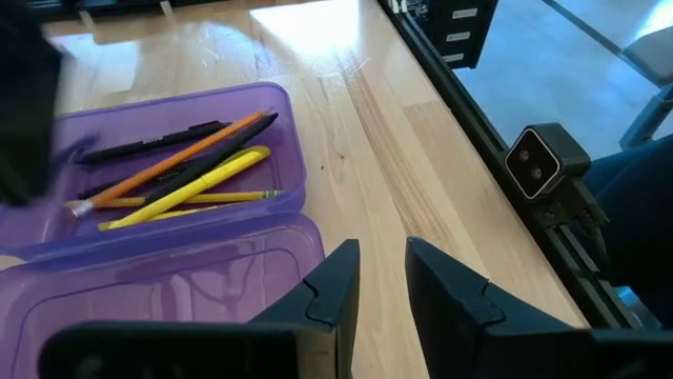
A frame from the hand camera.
**What depth would a depth sensor at the camera report for point x=315, y=132?**
The range from the camera to point x=315, y=132 is 13.3 in.

**Is point x=441, y=87 farther from the camera than point x=293, y=142, or is it the other way around?**
Comparing how far point x=441, y=87 and point x=293, y=142 are from the camera, the farther is point x=441, y=87.

**Is the distance from the camera to point x=399, y=279 greater than the distance to point x=185, y=146? (yes/no)**
no

**How far does point x=95, y=155 lie from the point of view of this shot?**
Looking through the camera, point x=95, y=155 is about 12.3 in away.

**What's the distance to point x=575, y=227 from the camera position?**
Looking through the camera, point x=575, y=227 is about 10.4 in away.

